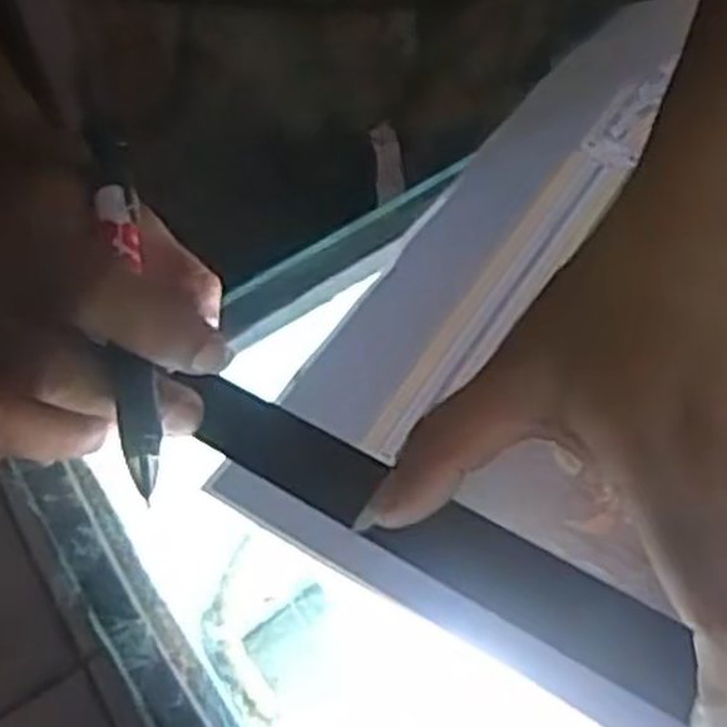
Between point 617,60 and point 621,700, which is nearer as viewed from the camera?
point 621,700

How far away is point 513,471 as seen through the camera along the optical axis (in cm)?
28.7

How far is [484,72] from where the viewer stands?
54.5 centimetres

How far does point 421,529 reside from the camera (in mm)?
283

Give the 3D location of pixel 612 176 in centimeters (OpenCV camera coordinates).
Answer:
(9.5, -7.2, 35.8)

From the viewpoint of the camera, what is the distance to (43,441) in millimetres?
291

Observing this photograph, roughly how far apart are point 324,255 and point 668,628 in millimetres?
173

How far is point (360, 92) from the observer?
551 millimetres

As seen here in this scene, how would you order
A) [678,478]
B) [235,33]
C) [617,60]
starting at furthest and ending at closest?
[235,33] → [617,60] → [678,478]

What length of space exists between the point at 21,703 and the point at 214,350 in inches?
32.82

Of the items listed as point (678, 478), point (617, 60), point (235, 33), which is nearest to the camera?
point (678, 478)

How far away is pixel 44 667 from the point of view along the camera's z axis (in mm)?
1022

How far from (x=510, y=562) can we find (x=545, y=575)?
1.0 cm

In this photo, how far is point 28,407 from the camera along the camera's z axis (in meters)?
0.28

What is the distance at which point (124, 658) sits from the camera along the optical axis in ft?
0.90

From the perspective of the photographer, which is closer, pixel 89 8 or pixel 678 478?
pixel 678 478

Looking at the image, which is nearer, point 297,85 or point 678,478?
point 678,478

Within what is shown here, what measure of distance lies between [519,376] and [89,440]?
13.0 cm

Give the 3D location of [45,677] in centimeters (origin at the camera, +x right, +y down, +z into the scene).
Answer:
(-31.6, 31.0, 101.7)

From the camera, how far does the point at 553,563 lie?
276 millimetres

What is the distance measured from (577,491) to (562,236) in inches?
3.97

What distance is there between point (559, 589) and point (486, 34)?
0.35 metres

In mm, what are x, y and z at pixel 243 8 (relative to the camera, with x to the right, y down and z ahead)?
(-64, -192, 505)
